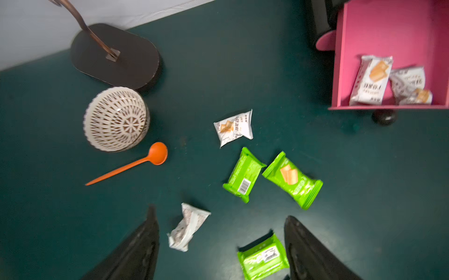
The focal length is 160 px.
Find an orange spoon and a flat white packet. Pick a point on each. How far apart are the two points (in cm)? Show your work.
Orange spoon: pixel (136, 163), depth ≈ 30.5 cm
Flat white packet: pixel (234, 127), depth ≈ 29.8 cm
Difference across the image ≈ 20.0 cm
Depth difference = 30.5 − 29.8 = 0.7 cm
Total distance = √(difference across the image² + depth difference²) = √(20.0² + 0.7²) = 20.0 cm
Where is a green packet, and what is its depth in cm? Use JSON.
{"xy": [263, 259], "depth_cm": 25.3}
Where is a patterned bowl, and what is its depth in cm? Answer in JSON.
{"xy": [116, 118], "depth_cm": 30.2}
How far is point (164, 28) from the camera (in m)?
0.375
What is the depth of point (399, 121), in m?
0.301
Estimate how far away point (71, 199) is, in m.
0.309
